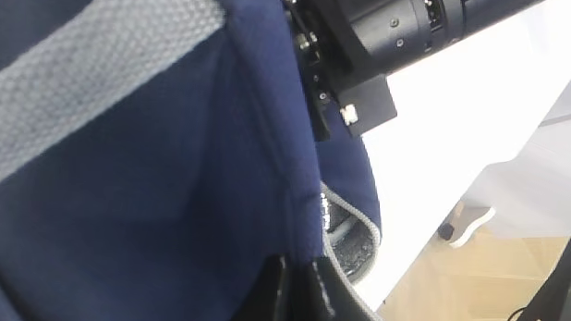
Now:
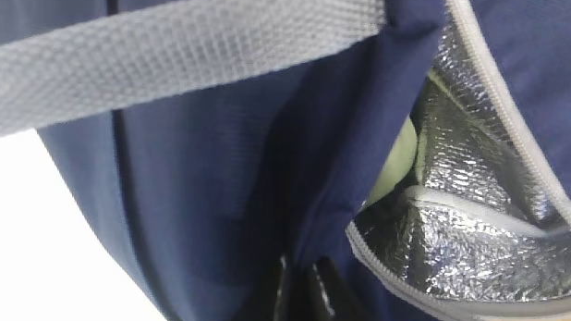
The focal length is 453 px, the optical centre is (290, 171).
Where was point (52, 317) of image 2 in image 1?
out of view
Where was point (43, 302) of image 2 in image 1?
out of view
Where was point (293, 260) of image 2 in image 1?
on the gripper
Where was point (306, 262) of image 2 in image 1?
on the gripper
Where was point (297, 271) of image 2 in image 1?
on the gripper
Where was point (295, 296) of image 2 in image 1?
on the gripper
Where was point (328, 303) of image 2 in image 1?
on the gripper
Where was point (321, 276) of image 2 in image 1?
on the gripper
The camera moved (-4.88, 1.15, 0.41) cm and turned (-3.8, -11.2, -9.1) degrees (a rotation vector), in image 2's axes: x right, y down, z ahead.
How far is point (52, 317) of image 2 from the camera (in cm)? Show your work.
In image 1: out of view, so can't triangulate
Depth by eye ≈ 22.7 cm
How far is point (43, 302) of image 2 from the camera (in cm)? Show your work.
In image 1: out of view, so can't triangulate
Depth by eye ≈ 22.5 cm
